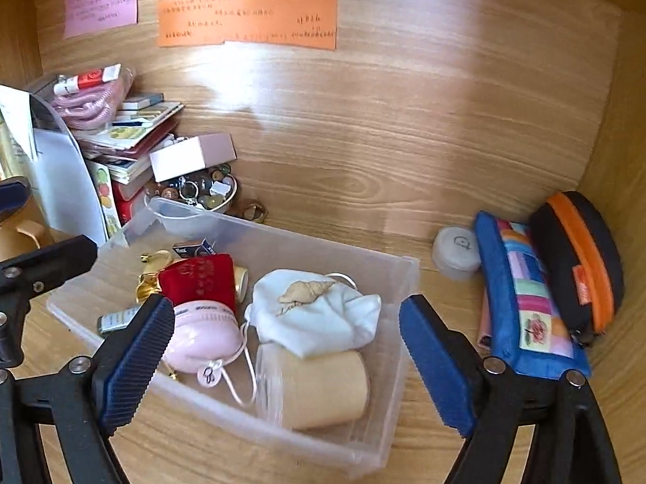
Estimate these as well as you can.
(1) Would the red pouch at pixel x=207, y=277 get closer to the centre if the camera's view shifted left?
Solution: Yes
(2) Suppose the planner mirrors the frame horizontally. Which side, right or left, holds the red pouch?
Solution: Right
